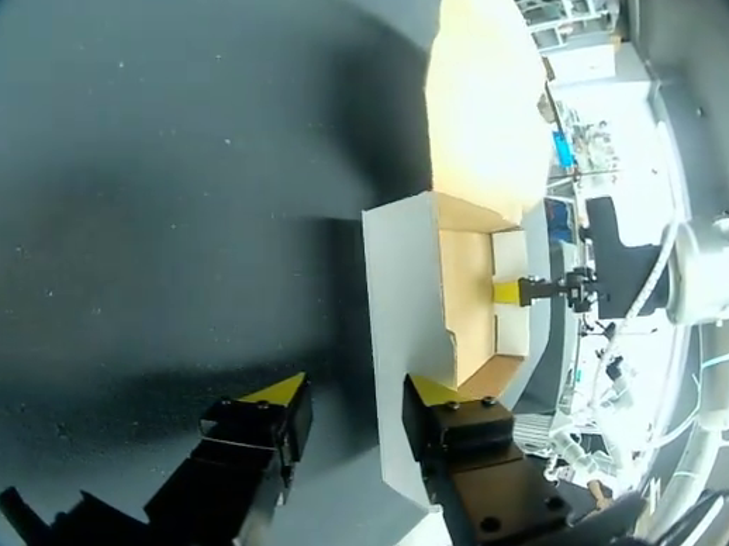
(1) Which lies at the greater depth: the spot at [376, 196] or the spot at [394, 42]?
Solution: The spot at [394, 42]
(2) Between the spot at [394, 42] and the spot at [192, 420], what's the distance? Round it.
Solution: 29 centimeters
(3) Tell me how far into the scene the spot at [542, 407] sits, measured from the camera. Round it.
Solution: 103 centimeters
